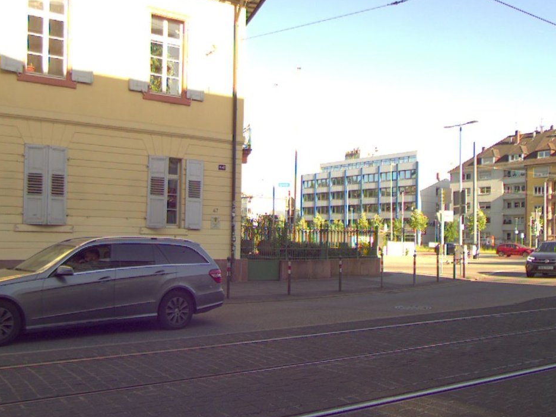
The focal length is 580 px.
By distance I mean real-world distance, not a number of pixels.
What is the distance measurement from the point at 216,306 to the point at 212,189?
8467 millimetres

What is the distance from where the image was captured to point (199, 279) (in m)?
9.89

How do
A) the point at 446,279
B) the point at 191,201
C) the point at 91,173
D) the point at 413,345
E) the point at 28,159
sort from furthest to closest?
the point at 446,279 > the point at 191,201 > the point at 91,173 > the point at 28,159 > the point at 413,345

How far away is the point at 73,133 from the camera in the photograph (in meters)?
15.7

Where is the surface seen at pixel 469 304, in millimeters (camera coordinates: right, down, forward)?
(4045, 1964, 12755)

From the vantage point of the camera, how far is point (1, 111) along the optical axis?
1454 cm

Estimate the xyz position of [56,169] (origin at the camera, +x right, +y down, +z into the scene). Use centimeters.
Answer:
(-595, -101, 1528)

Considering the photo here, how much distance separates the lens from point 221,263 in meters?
10.3

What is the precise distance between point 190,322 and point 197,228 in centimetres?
814

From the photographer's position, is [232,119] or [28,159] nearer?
[28,159]

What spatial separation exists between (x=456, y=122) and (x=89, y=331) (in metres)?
34.8

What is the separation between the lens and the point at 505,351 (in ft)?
24.3

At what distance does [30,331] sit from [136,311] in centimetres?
169

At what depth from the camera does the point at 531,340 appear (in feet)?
27.0

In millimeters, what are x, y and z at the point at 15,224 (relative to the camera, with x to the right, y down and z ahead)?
(-6847, 391, 14664)

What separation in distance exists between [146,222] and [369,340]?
10192 mm

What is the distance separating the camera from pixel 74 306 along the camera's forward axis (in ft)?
27.5

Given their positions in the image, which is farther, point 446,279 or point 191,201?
point 446,279

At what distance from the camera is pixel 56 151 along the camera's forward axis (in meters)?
15.3

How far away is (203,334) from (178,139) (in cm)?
1025

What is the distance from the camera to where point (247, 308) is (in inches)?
475

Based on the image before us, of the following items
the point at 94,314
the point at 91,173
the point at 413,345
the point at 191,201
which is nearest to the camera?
the point at 413,345

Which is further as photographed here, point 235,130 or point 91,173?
point 235,130
